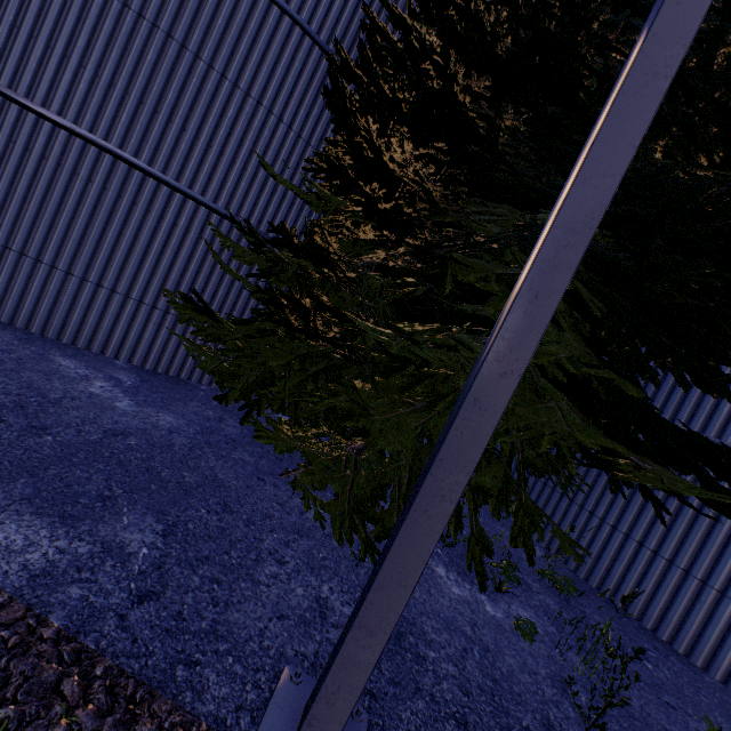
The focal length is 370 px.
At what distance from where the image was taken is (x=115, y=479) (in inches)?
119

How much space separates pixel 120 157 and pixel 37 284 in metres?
2.13

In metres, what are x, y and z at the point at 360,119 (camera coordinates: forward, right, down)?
(4.12, -0.06, -2.77)

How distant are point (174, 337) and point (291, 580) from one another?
4.60 metres

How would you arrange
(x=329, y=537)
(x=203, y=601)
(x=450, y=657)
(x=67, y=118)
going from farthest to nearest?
(x=67, y=118) > (x=329, y=537) > (x=450, y=657) > (x=203, y=601)

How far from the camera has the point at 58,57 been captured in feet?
15.5

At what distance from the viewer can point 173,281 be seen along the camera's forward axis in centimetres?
577

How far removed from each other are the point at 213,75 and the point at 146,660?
677 cm

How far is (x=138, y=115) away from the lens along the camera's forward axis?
16.7 feet

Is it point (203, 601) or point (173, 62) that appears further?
point (173, 62)

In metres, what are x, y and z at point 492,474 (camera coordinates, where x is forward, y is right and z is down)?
(4.46, 1.55, 1.33)

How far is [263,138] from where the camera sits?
5.82 metres

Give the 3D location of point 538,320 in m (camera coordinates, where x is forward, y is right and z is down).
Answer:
(1.58, 0.75, -0.20)

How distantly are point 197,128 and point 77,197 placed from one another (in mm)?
1932

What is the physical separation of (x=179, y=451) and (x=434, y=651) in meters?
3.04

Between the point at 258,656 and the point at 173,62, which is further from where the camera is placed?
the point at 173,62

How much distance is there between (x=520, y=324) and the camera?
5.23 ft

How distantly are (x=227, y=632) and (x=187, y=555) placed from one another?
0.66 m

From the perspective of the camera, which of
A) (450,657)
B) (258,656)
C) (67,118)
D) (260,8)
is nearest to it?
(258,656)

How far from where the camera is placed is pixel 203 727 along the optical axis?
5.37 ft

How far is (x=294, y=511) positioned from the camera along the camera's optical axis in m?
3.83

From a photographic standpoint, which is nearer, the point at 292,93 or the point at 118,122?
the point at 118,122

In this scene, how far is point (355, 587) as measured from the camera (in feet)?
10.2
